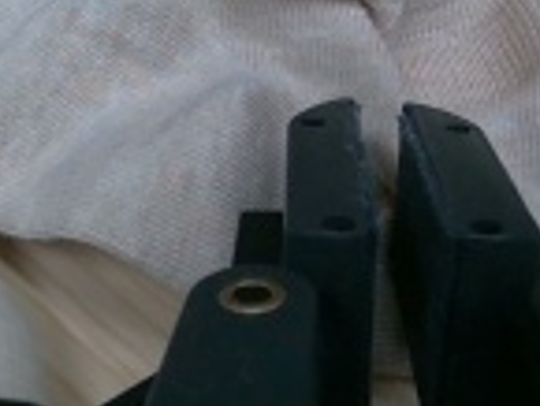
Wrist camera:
Pixel (42, 221) is at a depth of 9.5 centimetres.
Of pixel (296, 203) and pixel (366, 24), the more distant from the viewpoint is pixel (366, 24).
The depth of pixel (98, 57) is 10.5 centimetres.
